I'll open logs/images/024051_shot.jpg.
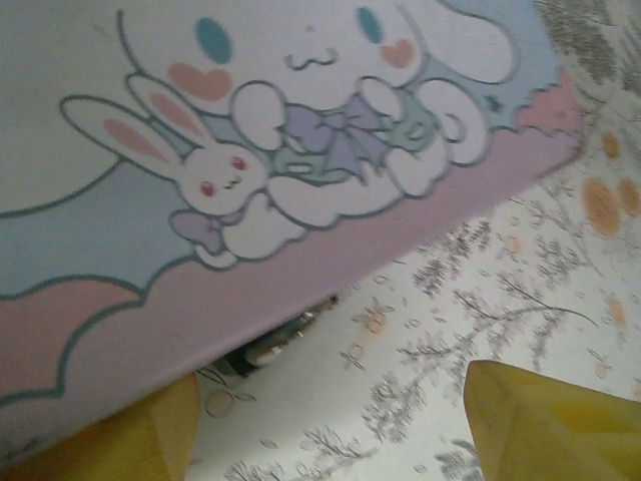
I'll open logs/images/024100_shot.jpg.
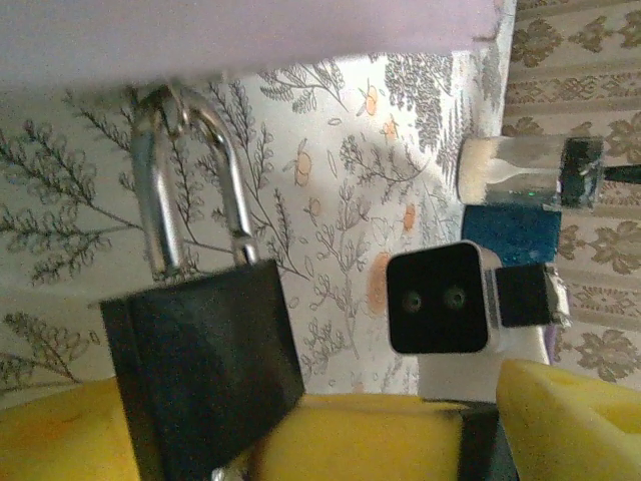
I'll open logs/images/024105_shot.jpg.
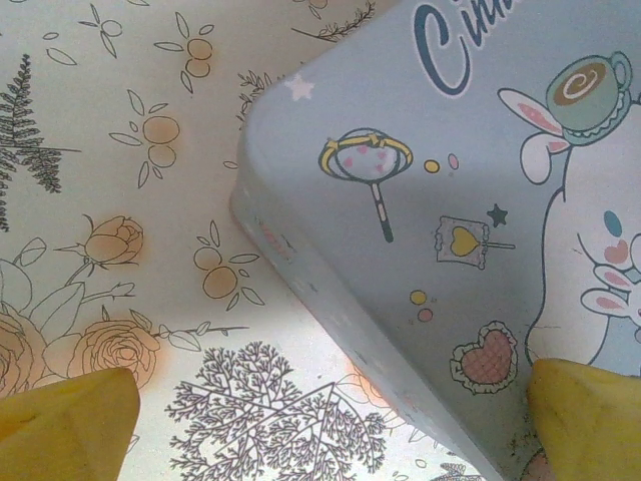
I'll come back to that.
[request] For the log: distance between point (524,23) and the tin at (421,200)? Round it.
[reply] roughly 0.06 m
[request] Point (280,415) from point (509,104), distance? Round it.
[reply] roughly 0.13 m
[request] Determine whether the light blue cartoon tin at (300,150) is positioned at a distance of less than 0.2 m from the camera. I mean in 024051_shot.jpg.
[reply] yes
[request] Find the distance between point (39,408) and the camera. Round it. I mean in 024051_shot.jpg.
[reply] roughly 0.06 m
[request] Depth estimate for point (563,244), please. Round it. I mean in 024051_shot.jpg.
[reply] roughly 0.22 m
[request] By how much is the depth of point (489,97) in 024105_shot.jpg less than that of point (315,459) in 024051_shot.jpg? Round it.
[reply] 0.04 m
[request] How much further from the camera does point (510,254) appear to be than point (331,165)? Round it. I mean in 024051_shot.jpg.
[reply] roughly 0.13 m
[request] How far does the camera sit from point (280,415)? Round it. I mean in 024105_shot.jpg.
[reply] roughly 0.15 m
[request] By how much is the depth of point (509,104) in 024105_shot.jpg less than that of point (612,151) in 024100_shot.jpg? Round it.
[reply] 0.41 m
